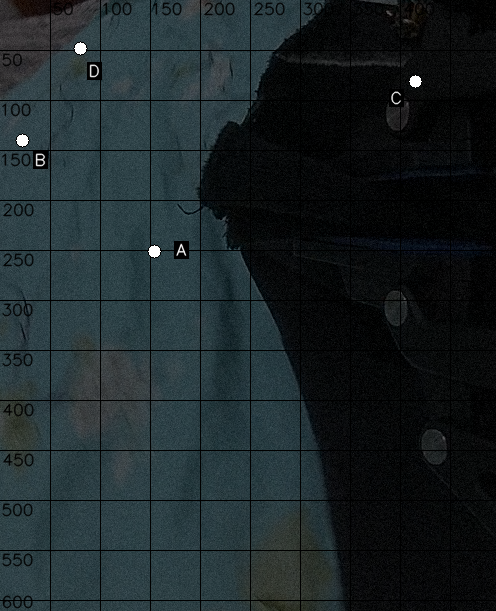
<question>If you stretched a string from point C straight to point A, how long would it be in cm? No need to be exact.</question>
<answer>20cm</answer>
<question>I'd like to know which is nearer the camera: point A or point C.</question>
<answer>point C</answer>
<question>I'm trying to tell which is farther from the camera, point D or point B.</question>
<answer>point D</answer>
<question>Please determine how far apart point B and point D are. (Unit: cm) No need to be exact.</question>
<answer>23cm</answer>
